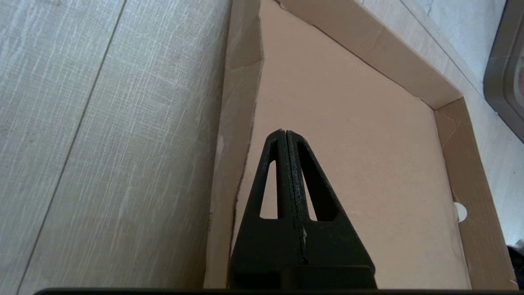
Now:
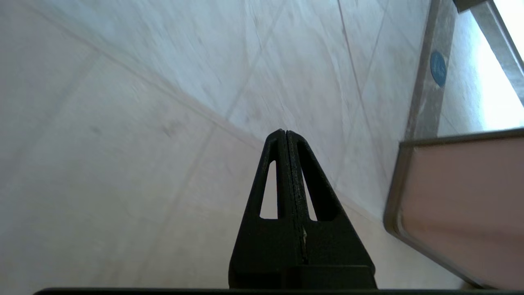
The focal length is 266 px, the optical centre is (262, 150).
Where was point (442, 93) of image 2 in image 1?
out of view
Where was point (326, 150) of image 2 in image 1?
out of view
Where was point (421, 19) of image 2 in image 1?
out of view
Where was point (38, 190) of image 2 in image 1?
out of view
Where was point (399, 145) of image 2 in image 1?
out of view
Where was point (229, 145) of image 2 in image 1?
out of view
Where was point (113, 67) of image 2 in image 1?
out of view
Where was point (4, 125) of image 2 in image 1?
out of view
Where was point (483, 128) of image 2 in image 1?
out of view
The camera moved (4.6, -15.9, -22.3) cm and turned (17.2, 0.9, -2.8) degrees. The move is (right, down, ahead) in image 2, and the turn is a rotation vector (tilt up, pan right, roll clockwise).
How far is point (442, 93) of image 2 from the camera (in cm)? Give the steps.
Same point in image 1: out of view, so can't triangulate
Depth ≈ 96.0 cm
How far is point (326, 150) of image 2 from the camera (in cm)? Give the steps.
Same point in image 1: out of view, so can't triangulate
Depth ≈ 61.2 cm
